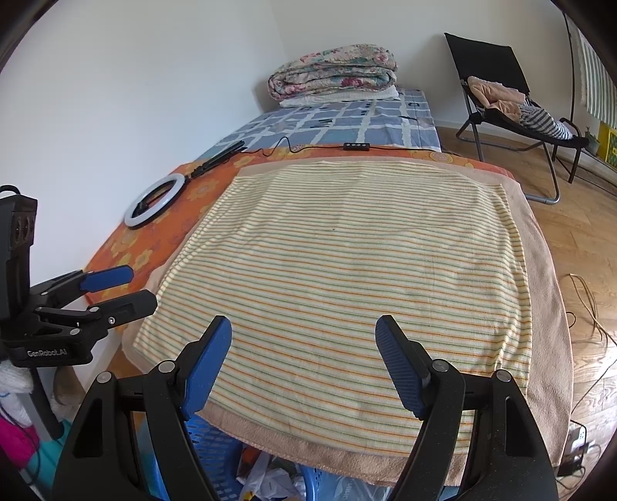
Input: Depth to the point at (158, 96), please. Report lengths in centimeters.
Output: I'd estimate 67.2 centimeters.
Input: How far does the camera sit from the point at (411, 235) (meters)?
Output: 0.304 meters, roughly.
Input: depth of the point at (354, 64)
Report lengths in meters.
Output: It's 0.900 meters away.
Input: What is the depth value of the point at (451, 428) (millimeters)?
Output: Somewhere near 42 millimeters.
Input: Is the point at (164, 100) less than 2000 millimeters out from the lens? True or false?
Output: true
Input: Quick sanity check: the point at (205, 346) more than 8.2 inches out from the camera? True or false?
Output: false
